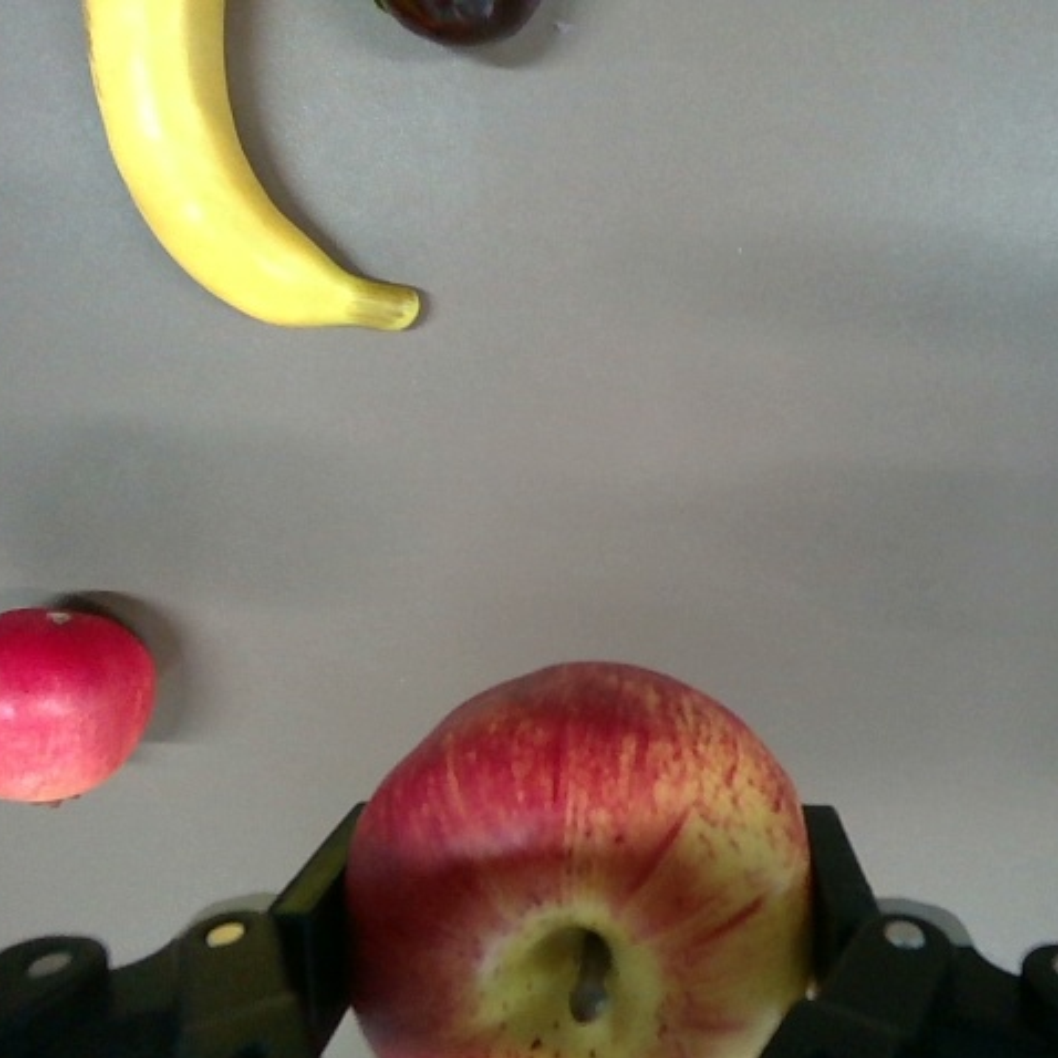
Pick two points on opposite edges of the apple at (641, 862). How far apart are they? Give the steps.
Physical size ≈ 6.9 cm
Opposite edges: (348, 862), (808, 862)
Size in the image = 808 - 348 = 460 px
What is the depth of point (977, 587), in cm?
39.2
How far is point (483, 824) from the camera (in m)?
0.119
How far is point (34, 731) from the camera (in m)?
0.327
